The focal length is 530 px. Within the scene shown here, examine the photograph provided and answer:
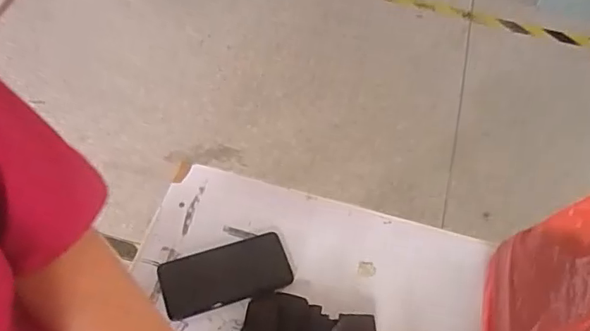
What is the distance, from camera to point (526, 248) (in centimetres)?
62.2

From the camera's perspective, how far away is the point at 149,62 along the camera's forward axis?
1939 millimetres

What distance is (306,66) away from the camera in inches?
79.55

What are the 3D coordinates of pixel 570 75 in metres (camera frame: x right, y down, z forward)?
(1.096, -0.360, 2.107)

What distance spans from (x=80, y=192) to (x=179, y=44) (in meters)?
1.758

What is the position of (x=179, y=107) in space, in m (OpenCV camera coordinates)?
(-0.404, -0.203, 1.843)

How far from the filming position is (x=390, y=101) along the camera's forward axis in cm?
191.2

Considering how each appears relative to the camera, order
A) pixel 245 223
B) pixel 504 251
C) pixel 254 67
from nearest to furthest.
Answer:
1. pixel 504 251
2. pixel 245 223
3. pixel 254 67

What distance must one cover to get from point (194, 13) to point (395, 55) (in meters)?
0.831

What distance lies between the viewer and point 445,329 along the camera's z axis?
66.2 centimetres

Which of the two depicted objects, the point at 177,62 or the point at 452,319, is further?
the point at 177,62

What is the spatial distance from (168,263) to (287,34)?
1.601m

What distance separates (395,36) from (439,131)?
1.627 feet

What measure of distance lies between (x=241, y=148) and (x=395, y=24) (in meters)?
0.871

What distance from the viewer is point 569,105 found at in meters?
2.008

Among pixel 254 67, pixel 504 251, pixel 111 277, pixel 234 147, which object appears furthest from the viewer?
pixel 254 67

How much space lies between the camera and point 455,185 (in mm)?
1797

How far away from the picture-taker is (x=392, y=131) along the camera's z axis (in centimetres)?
183.3

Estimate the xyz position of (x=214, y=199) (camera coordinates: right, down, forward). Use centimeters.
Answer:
(-11.6, 4.9, 75.5)

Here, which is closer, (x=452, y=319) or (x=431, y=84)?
(x=452, y=319)

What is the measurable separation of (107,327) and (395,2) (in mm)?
2040

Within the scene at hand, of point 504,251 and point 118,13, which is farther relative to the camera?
point 118,13

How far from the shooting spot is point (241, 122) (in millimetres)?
1829
